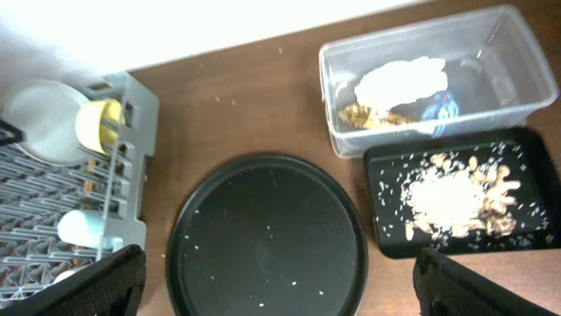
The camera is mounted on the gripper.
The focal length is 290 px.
- If the end effector travels 30 inches straight along where it's pointed, does it stop short of the round black tray @ (262, 229)? (yes/no)
= No.
- How far from the tips of my gripper is the flat black tray @ (377, 202), in inches? Number only.
= 17.0
- In image terms, is the round black tray @ (262, 229) left of the end effector? (yes/no)
= Yes.
